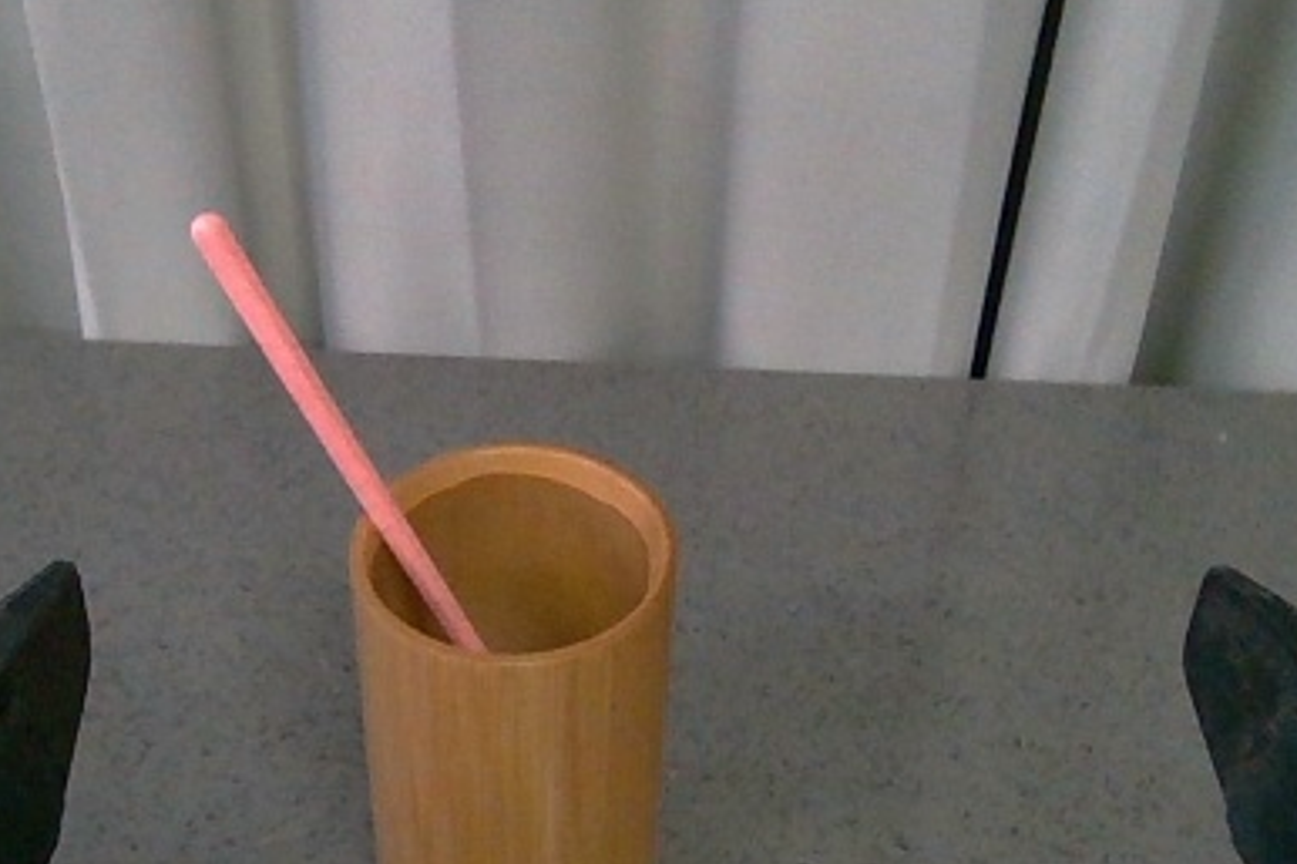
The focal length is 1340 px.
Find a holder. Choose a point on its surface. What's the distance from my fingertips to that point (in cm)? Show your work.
Where the fingertips would meet: at (608, 604), depth ≈ 10.0 cm
Holder: at (519, 721), depth ≈ 30.3 cm
Ahead = object depth − fingertip depth = 30.3 − 10.0 = 20.3 cm
Right of the fingertips ≈ -0.4 cm
Down from the fingertips ≈ 7.2 cm
Total distance = √(ahead² + right² + down²) = √(20.3² + (-0.4)² + 7.2²) = 21.5 cm
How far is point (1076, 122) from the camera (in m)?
0.556
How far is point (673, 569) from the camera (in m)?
0.321
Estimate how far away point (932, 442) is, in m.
0.580
